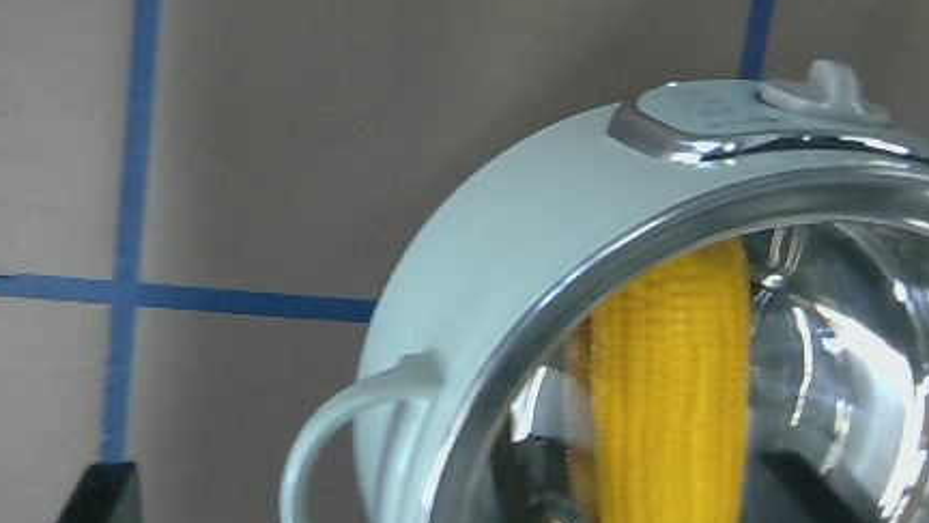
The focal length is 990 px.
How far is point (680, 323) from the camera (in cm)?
31.2
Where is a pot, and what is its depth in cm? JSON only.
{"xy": [525, 229], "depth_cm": 27.6}
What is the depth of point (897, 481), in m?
0.35
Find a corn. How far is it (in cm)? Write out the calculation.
Pixel: (676, 422)
Edge pixels: (594, 437), (747, 437)
Size in the image = 747 - 594 = 153 px
True size ~ 5.0 cm
Depth = focal length * true size / size in the image = 990 * 5.0 / 153 = 32.4 cm
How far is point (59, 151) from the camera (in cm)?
37.5
